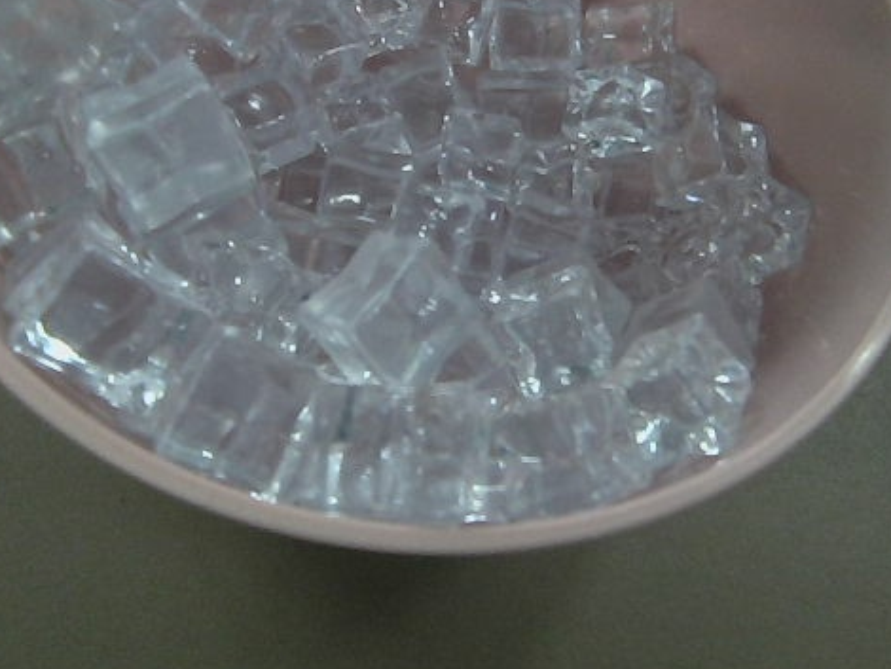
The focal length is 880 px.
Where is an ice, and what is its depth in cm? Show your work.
Location: (163, 144)
Edges: (97, 171), (231, 117)
Apparent size = sqrt((231 - 97)^2 + (171 - 117)^2) = 144 px
True size: about 2.6 cm
Distance from the camera = focal length * true size / apparent size = 880 * 2.6 / 144 = 15.9 cm
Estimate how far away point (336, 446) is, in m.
0.141
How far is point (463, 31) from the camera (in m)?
0.231
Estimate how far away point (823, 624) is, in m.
0.220
